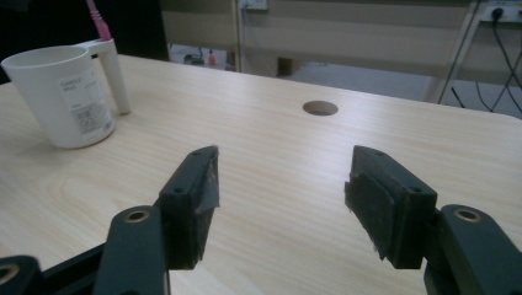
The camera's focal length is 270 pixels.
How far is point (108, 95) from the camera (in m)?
0.437
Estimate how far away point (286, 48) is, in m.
1.664
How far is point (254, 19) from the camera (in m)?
1.620
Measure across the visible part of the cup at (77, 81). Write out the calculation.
True size ≈ 11.5 cm
Opposite edges: (32, 111), (118, 55)
Apparent size = √((118 − 32)² + (111 − 55)²) = 103 px
